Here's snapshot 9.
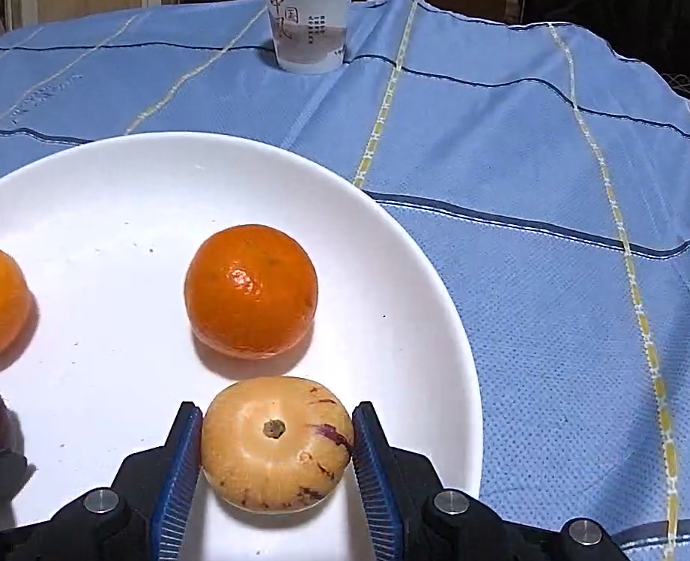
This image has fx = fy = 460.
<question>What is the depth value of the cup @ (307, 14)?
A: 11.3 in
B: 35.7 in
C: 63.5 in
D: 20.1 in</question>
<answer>A: 11.3 in</answer>
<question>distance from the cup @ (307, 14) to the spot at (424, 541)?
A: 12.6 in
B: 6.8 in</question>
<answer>A: 12.6 in</answer>
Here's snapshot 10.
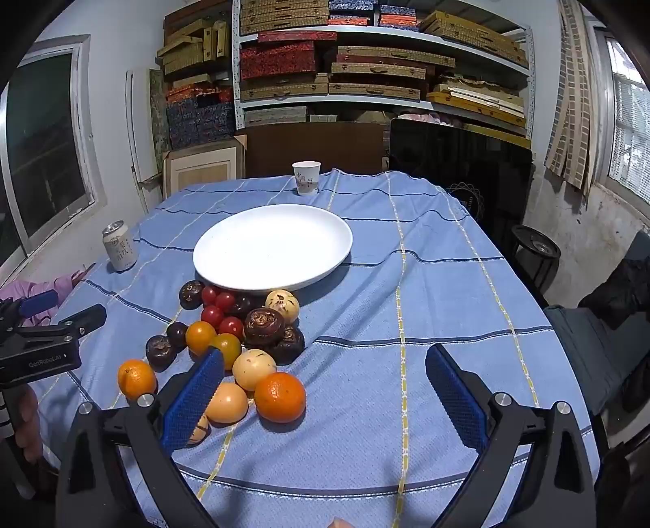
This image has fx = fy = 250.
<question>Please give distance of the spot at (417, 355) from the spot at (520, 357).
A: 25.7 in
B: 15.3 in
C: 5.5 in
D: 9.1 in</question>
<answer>C: 5.5 in</answer>
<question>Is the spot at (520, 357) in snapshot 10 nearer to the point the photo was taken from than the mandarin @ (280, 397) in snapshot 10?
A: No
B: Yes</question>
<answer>A: No</answer>
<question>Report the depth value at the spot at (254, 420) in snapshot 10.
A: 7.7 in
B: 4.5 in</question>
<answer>A: 7.7 in</answer>
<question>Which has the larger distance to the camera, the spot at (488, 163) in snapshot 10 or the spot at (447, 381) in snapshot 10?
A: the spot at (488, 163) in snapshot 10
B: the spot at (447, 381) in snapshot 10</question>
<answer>A: the spot at (488, 163) in snapshot 10</answer>
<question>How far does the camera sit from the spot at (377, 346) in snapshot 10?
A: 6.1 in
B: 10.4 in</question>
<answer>B: 10.4 in</answer>
